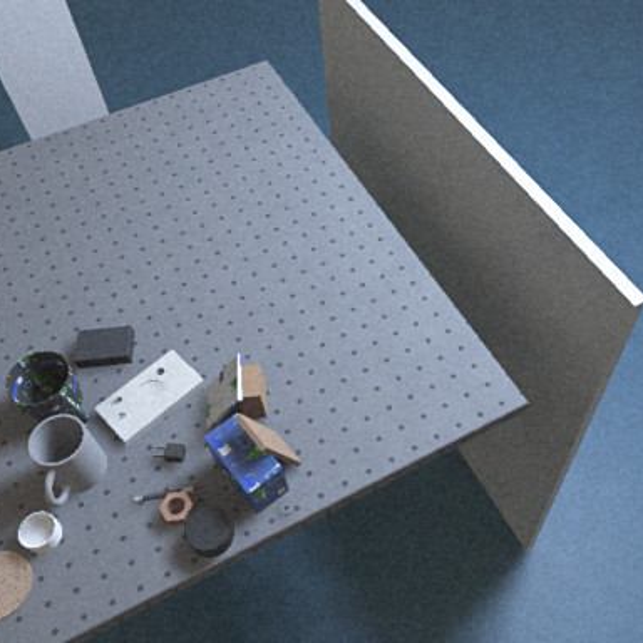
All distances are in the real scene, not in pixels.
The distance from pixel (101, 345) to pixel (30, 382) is 11 cm.
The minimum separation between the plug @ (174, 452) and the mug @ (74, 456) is 7 cm.
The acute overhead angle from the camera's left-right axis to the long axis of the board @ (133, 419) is 43°.
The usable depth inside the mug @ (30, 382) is 7 cm.
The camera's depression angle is 54°.
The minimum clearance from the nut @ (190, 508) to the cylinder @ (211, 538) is 1 cm.
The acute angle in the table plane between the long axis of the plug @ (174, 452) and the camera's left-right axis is 6°.
